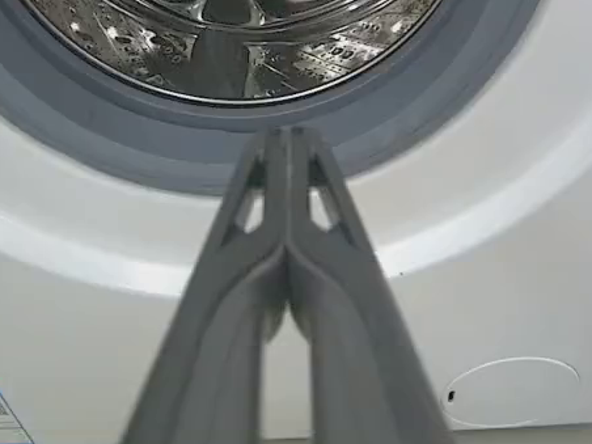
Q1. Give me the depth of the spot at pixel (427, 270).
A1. 44.4 cm.

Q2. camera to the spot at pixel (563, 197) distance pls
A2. 39.6 cm.

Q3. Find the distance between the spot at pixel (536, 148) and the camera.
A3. 39.3 cm.

